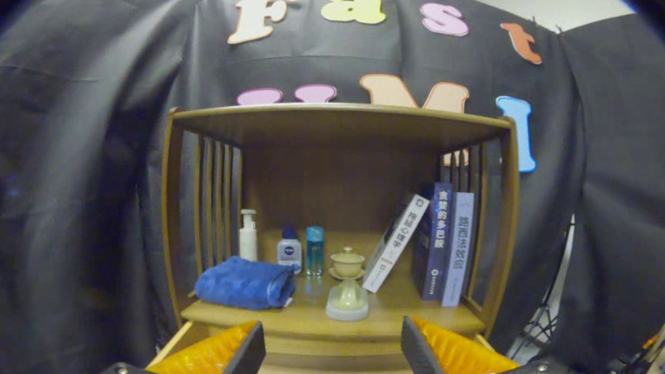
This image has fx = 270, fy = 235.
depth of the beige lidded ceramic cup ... 59.2 cm
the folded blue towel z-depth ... 43.1 cm
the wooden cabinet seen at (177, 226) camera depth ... 40.2 cm
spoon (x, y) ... spoon not visible
